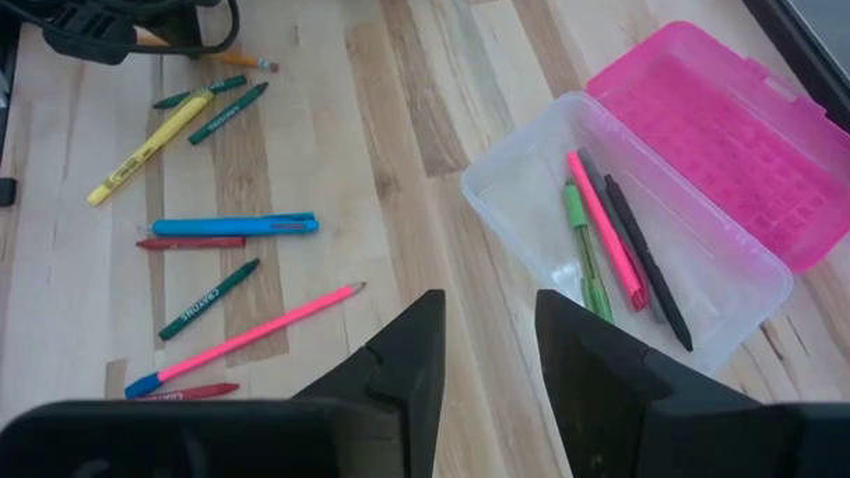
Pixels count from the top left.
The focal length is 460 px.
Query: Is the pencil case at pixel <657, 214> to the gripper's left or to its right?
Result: Right
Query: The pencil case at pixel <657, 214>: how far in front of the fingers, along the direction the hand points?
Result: 248 mm
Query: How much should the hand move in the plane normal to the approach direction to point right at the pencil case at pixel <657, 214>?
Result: 157 mm to the right, 60 mm down
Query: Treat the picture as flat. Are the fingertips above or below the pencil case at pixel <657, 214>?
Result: Below
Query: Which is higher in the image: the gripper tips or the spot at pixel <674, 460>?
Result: The gripper tips
